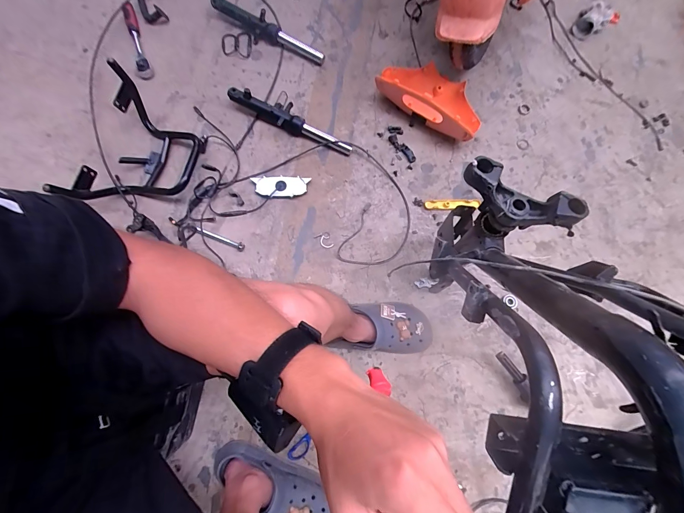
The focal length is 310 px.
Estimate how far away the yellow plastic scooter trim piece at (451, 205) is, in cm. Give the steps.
Edges: (423, 205), (480, 205)
Physical size: about 15.5 cm
Size in the image = 480 - 423 = 57 px
Depth = focal length * physical size / size in the image = 310 * 15.5 / 57 = 84.3 cm
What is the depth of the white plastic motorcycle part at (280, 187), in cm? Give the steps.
Edges: (250, 179), (311, 179)
Physical size: about 16.2 cm
Size in the image = 311 - 250 = 61 px
Depth = focal length * physical size / size in the image = 310 * 16.2 / 61 = 82.3 cm
